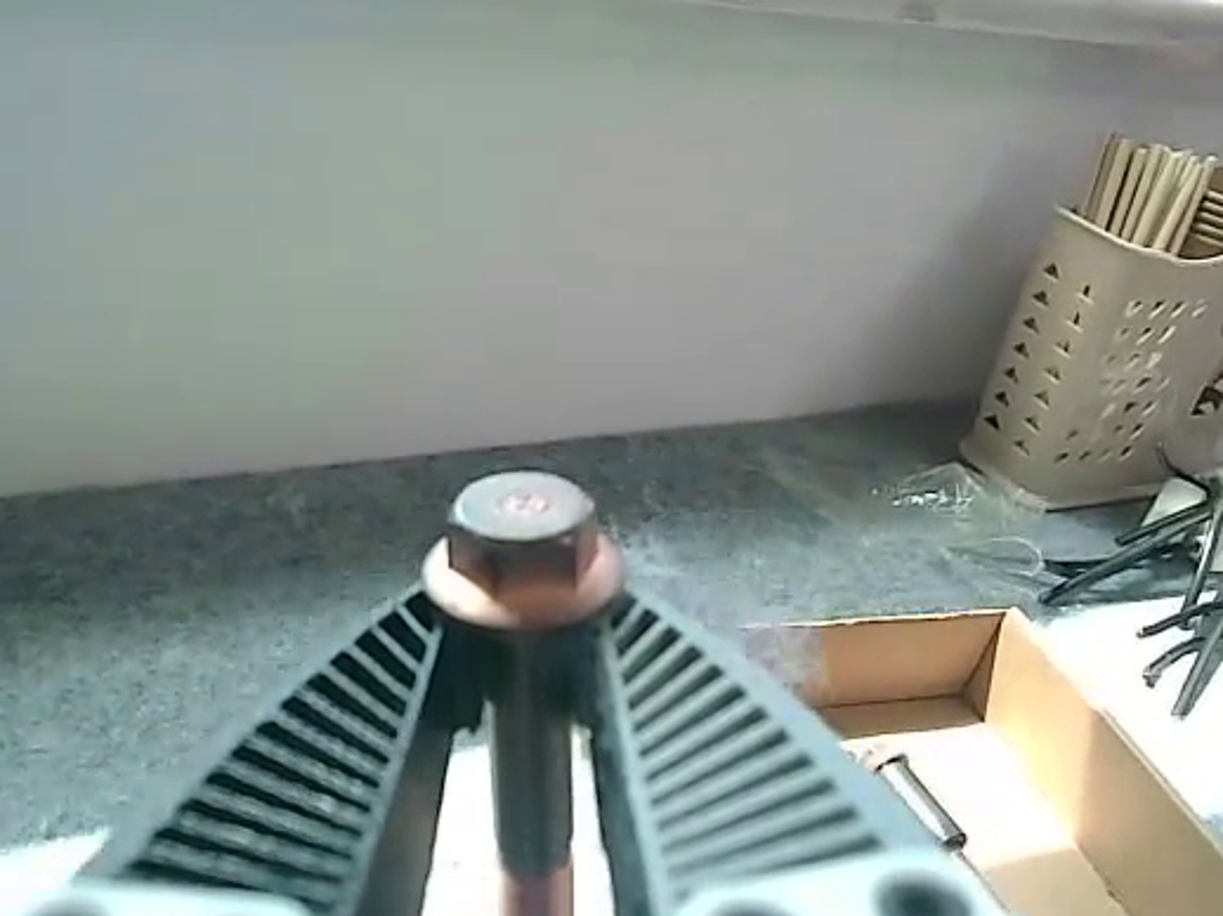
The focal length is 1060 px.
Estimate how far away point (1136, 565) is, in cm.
57.1
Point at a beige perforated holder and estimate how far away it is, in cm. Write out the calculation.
Pixel: (1136, 345)
Opposite edges: (1064, 507), (1178, 258)
Span in the image = √((1178 − 1064)² + (507 − 258)²) = 274 px
Actual span ≈ 15.3 cm
Depth = focal length × actual span ÷ span in the image = 1060 × 15.3 ÷ 274 = 59.2 cm
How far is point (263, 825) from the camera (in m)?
0.089
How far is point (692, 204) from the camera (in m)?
0.548
